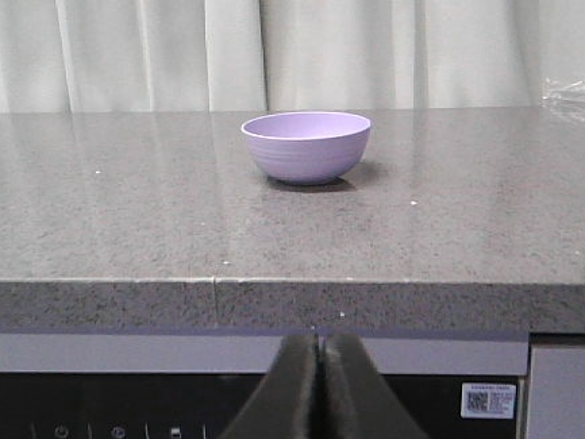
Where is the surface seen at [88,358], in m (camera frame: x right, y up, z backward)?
(-0.152, -0.104, -0.506)

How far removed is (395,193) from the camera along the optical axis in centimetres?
63.8

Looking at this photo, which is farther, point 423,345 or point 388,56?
point 388,56

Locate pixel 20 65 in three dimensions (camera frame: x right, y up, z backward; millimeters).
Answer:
(-438, 250, -1105)

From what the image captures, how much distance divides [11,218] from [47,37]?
58.3cm

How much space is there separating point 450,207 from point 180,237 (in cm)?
24.0

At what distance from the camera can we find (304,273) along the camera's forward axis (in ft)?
1.568

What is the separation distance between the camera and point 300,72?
3.496ft

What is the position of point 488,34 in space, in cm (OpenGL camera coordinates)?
(29.7, 28.1, -100.3)

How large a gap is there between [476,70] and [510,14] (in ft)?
0.310

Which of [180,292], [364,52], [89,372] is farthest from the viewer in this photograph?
[364,52]

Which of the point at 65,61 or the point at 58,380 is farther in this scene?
the point at 65,61

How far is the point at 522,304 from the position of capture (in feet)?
1.488

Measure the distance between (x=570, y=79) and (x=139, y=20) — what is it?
0.679 metres

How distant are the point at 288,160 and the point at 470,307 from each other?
0.808 ft

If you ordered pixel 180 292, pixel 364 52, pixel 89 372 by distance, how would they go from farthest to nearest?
pixel 364 52, pixel 89 372, pixel 180 292

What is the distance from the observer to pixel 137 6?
1057 mm

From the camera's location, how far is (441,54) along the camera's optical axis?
103.1 centimetres

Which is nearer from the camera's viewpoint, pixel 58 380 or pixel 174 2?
pixel 58 380

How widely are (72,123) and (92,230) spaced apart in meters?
0.508

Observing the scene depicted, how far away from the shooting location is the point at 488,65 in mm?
1018

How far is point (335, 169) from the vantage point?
2.128 feet

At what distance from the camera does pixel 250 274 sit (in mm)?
471
